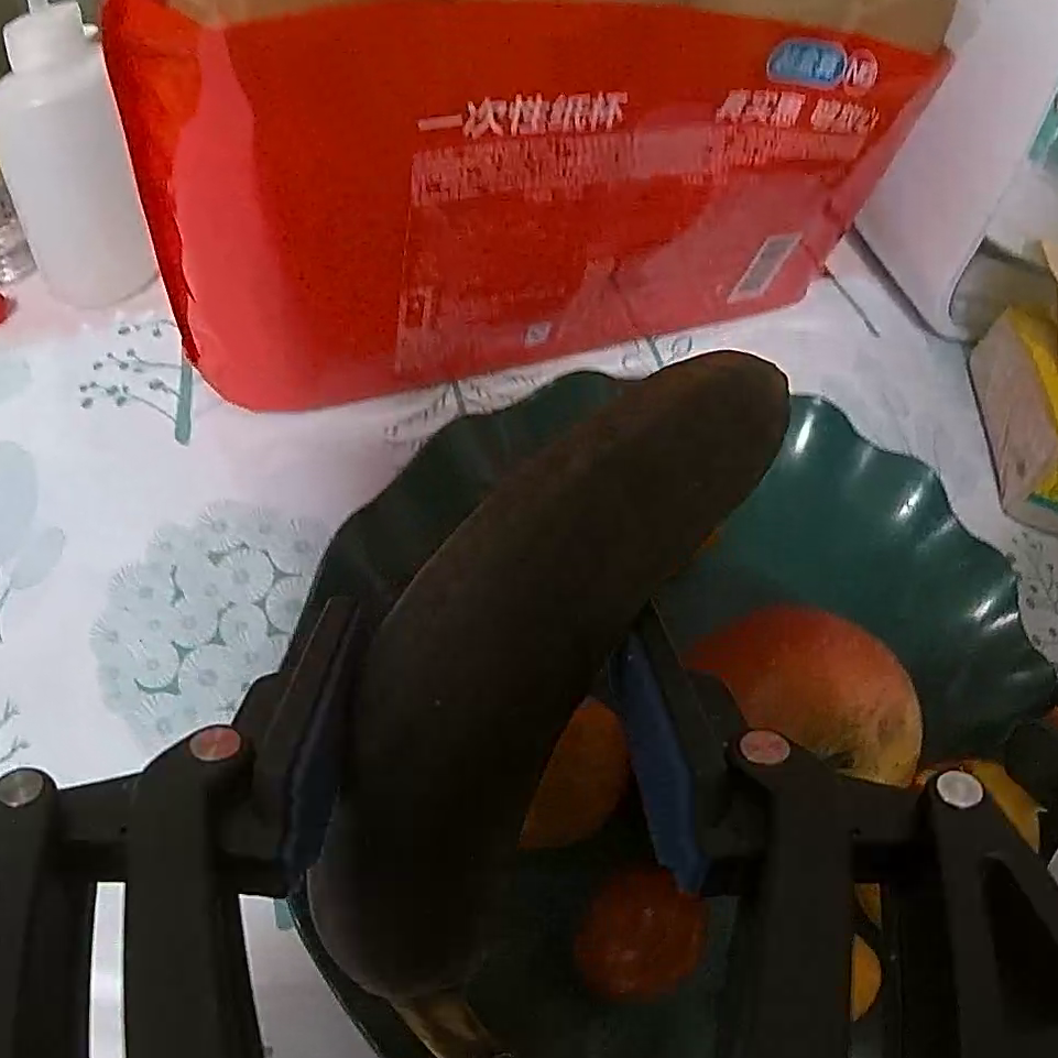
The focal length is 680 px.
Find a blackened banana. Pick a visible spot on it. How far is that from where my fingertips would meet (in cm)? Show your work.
Where the fingertips would meet: pixel (478, 624), depth ≈ 13.1 cm
Blackened banana: pixel (573, 582), depth ≈ 10.1 cm
Forward = object depth − fingertip depth = 10.1 − 13.1 = -3.0 cm
Right of the fingertips ≈ 1.4 cm
Down from the fingertips ≈ -1.4 cm
Distance = √(forward² + right² + down²) = √((-3.0)² + 1.4² + (-1.4)²) = 3.6 cm
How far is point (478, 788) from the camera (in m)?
0.09
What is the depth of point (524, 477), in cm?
11.1
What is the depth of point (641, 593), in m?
0.11
